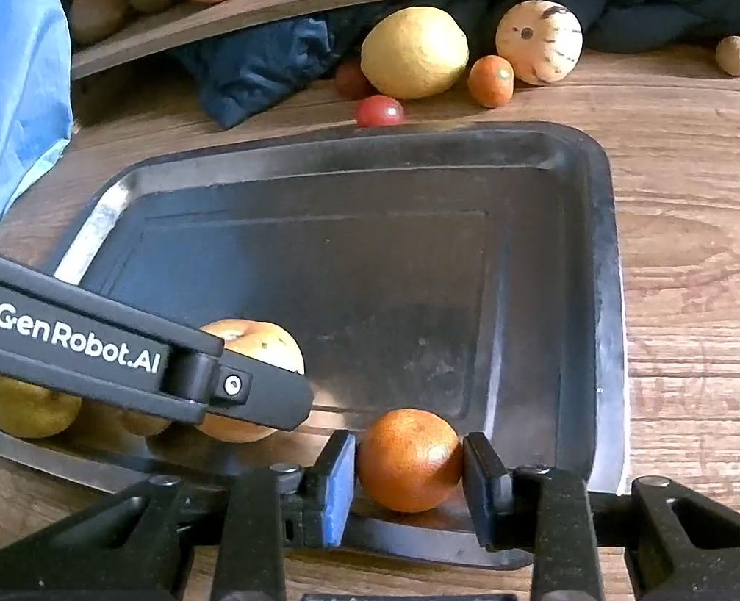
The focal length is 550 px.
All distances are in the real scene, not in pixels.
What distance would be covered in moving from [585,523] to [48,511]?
22.8 cm

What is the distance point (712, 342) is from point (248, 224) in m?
0.23

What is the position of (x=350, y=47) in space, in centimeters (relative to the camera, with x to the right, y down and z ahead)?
(-1.5, -16.9, 34.1)

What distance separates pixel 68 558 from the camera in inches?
2.38

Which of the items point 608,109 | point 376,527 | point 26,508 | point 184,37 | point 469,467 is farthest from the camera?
point 184,37

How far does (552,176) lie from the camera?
0.797ft

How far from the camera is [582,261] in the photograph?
7.99 inches

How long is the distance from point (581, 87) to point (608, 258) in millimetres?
147

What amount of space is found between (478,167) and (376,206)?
0.05m

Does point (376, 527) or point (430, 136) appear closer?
point (376, 527)

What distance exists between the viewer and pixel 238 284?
25.8cm

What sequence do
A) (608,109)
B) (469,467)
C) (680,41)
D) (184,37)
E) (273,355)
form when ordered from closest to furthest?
(469,467) → (273,355) → (608,109) → (680,41) → (184,37)

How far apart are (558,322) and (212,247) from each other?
0.18 meters

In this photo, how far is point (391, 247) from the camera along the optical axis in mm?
244

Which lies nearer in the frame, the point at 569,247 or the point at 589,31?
the point at 569,247

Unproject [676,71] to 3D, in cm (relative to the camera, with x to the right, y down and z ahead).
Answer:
(18.2, -14.1, 27.4)

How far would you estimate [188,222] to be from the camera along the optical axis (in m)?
0.30

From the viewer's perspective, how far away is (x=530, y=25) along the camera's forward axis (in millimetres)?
271

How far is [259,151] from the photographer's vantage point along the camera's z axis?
11.77 inches

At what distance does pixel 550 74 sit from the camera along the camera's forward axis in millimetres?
276

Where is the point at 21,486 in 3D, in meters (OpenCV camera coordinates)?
(-0.170, 0.087, 0.216)

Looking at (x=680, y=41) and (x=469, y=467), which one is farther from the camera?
(x=680, y=41)
